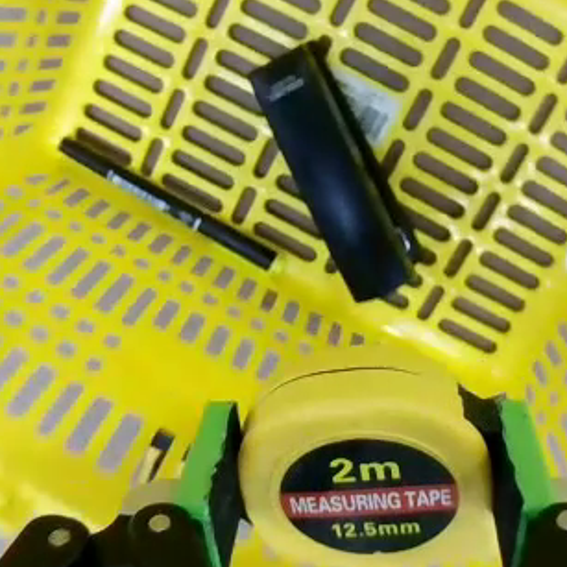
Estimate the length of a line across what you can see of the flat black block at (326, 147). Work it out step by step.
Actual span ≈ 11.1 cm
Opposite edges: (284, 54), (393, 295)
Span in pixels = √((393 − 284)² + (295 − 54)²) = 265 px
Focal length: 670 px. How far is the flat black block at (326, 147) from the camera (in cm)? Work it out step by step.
Depth = focal length × actual span / span in pixels = 670 × 11.1 / 265 = 28.1 cm
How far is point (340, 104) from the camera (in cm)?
30.6
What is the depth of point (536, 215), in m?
0.325
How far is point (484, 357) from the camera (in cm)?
34.7
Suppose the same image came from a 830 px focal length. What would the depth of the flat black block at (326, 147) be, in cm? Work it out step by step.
Depth = focal length × actual span / span in pixels = 830 × 11.1 / 265 = 34.8 cm
